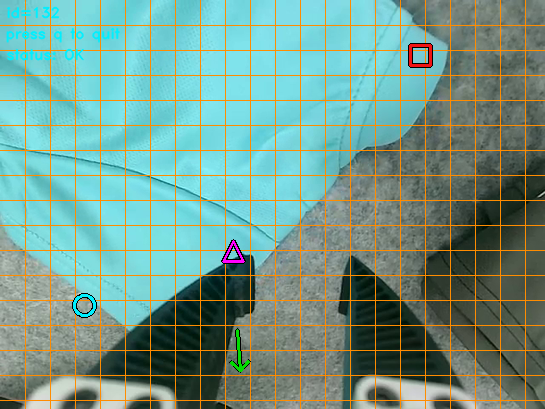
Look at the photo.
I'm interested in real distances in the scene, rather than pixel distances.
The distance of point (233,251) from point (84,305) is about nine centimetres.
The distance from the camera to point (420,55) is seventeen centimetres.
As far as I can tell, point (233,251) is twenty-one centimetres from the camera.
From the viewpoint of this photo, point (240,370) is twenty-three centimetres away.
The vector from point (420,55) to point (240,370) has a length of twenty centimetres.
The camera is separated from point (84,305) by twenty-two centimetres.
